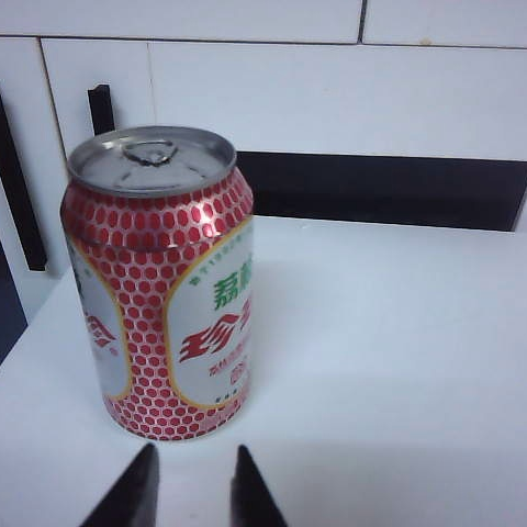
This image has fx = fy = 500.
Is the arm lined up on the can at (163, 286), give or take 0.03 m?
yes

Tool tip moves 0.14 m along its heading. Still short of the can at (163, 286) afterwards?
no

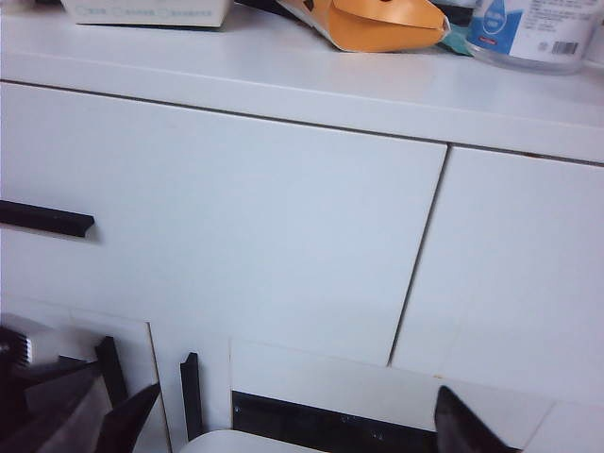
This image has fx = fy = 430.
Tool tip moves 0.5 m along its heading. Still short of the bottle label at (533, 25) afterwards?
no

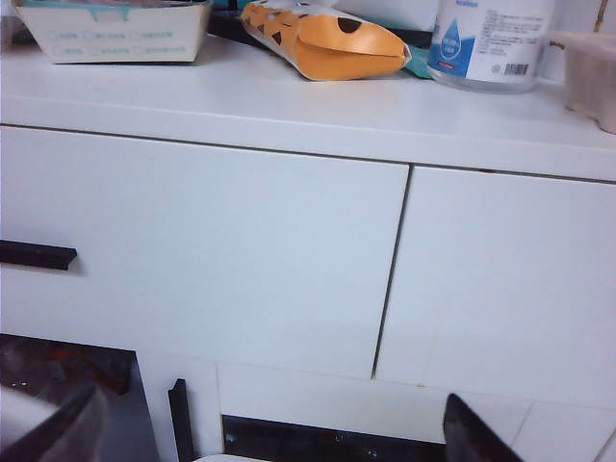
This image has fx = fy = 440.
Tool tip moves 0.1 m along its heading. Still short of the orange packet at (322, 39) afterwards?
yes

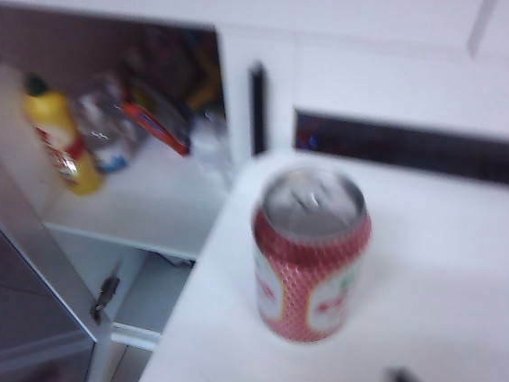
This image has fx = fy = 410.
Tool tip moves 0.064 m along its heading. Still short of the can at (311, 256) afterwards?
yes

